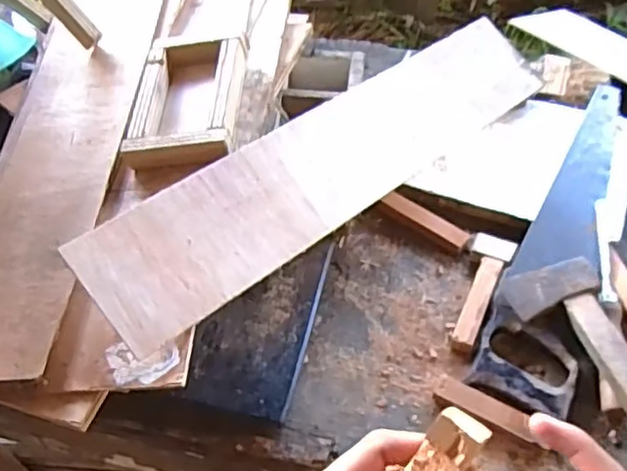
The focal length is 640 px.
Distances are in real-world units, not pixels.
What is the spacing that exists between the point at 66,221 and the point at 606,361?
0.507 meters

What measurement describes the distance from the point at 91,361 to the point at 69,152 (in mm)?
245

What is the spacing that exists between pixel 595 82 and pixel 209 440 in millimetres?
637

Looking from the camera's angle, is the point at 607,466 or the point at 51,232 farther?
the point at 51,232

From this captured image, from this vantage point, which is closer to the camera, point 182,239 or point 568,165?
point 182,239

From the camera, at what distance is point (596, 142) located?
75.4 centimetres

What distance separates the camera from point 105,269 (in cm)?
52.4

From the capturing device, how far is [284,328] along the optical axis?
1.989 ft

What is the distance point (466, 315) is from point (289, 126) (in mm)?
256

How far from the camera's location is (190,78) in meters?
0.755

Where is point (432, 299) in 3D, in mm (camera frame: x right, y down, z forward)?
(120, 64, 653)

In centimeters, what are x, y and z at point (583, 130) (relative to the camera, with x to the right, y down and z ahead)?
(32.1, -12.5, 76.7)

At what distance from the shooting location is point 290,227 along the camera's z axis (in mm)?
595

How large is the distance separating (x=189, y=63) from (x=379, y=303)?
361 millimetres

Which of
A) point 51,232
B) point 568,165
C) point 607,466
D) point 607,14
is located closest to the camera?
point 607,466

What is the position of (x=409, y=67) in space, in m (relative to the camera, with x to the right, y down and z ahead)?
(0.112, -0.198, 0.754)

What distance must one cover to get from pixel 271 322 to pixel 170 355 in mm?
123

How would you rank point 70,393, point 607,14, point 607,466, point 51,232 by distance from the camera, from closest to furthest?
point 607,466 < point 70,393 < point 51,232 < point 607,14

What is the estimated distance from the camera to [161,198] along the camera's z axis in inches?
22.23

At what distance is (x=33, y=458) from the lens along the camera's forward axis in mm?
774

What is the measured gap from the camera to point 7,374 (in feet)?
1.684

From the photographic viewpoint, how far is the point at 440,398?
1.867 ft

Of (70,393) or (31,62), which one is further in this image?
(31,62)
